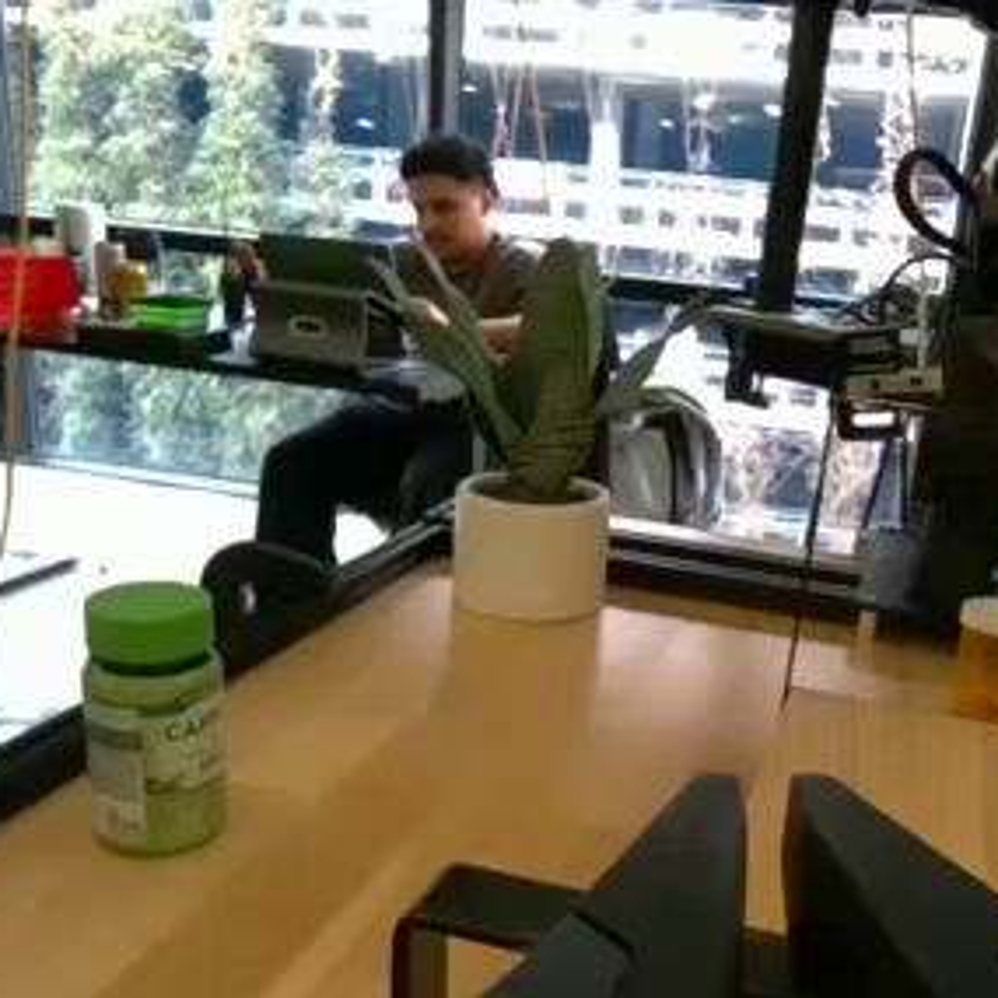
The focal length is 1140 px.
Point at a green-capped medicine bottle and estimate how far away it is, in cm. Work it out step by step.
Location: (148, 621)
Edges: (148, 582), (161, 851)
Size in pixels = √((161 - 148)² + (851 - 582)²) = 269 px
Real size ≈ 10.2 cm
Distance = focal length · real size / size in pixels = 1140 · 10.2 / 269 = 43.2 cm
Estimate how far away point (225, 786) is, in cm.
45.1
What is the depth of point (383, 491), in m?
2.425
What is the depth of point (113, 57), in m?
3.007
